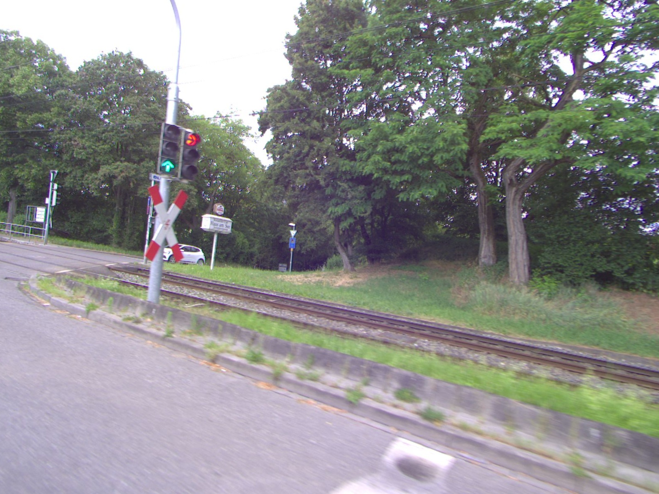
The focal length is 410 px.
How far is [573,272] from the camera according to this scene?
1594 centimetres

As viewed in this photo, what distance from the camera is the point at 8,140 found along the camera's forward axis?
28.3m

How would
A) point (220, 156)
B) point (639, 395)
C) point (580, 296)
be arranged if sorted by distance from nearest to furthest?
1. point (639, 395)
2. point (580, 296)
3. point (220, 156)

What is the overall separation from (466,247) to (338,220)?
7.75 metres

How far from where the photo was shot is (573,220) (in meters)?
15.4

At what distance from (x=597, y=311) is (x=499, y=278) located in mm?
5119

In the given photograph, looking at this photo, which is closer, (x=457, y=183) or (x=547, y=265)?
(x=547, y=265)

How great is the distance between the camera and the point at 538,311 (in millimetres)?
12969

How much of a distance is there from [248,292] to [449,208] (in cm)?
1883

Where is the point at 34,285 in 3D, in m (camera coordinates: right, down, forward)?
(-6.80, 0.85, 9.32)

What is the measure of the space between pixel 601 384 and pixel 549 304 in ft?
24.3

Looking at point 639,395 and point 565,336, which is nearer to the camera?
point 639,395

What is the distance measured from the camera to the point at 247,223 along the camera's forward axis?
145ft

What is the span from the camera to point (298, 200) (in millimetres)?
21716

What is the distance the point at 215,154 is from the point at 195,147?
2975cm

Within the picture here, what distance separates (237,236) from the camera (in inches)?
1601

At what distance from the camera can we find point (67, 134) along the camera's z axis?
2728 cm

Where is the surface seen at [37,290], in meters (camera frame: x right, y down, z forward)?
(-6.12, 0.88, 8.44)

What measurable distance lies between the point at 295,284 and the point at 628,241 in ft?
42.0

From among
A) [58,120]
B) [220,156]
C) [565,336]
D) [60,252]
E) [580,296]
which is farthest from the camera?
[220,156]

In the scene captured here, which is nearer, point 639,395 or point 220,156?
point 639,395

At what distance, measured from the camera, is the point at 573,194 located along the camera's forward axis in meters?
15.2

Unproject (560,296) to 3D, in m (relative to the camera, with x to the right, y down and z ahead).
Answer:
(8.51, 1.76, 15.02)
